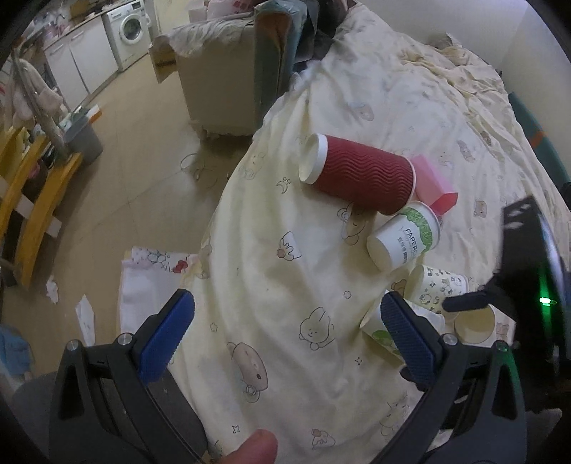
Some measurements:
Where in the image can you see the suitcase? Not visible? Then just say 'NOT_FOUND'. NOT_FOUND
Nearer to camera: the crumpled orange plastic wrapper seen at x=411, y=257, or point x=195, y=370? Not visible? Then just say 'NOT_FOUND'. NOT_FOUND
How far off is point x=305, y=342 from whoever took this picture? approx. 198 mm
